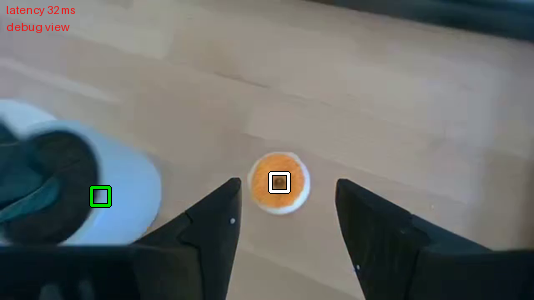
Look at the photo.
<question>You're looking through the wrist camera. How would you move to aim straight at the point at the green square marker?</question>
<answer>0.115 meters left; 0.030 meters down</answer>
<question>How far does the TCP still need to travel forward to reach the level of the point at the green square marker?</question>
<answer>0.050 meters</answer>
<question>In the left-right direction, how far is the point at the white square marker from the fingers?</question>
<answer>0.002 meters left</answer>
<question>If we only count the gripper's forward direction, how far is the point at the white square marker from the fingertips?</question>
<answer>0.094 meters</answer>
